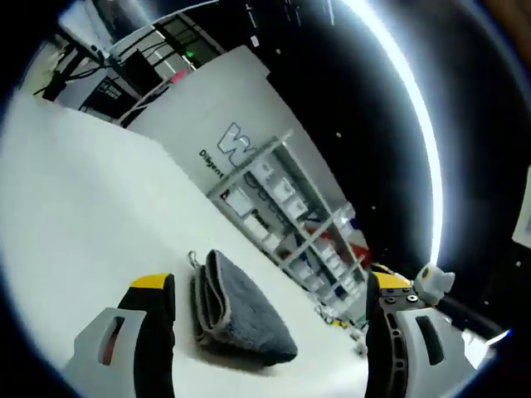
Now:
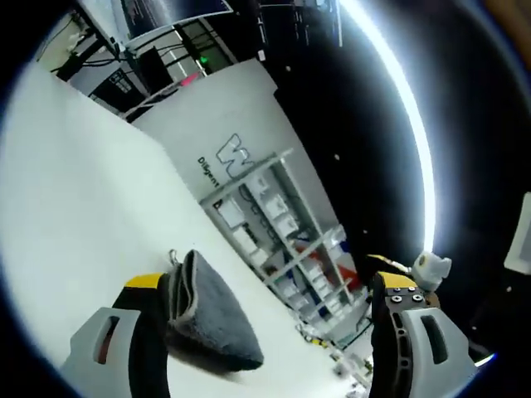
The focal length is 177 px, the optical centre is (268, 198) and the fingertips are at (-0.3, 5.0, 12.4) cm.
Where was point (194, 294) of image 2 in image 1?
[224, 298]
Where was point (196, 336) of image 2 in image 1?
[234, 340]
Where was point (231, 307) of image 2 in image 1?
[260, 303]
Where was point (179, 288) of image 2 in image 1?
[206, 291]
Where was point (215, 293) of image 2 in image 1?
[242, 291]
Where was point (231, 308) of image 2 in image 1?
[261, 304]
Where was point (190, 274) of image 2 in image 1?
[215, 276]
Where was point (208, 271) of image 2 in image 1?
[231, 268]
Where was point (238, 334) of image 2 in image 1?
[271, 330]
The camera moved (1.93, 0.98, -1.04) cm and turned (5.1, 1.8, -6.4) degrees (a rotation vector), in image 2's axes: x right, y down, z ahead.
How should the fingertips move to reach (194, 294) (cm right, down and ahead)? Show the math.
Match in image 1: (224, 298)
Lens distortion: too large to triangulate
Estimated depth ≈ 18.4 cm
Right of the camera ≈ -9.3 cm
Down from the camera ≈ 12.1 cm
From the fingertips = (right, down, depth) - fingertips = (-9.3, 12.1, 18.4) - (-0.3, 5.0, 12.4) = (-9.0, 7.1, 6.0) cm
If I closed now, would that point be between the fingertips? no
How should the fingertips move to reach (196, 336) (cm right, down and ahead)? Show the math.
Match in image 1: (234, 340)
Lens distortion: too large to triangulate
Estimated depth ≈ 13.7 cm
Right of the camera ≈ -7.9 cm
Down from the camera ≈ 15.1 cm
From the fingertips = (right, down, depth) - fingertips = (-7.9, 15.1, 13.7) - (-0.3, 5.0, 12.4) = (-7.6, 10.1, 1.3) cm
If I closed now, would that point be between the fingertips? no
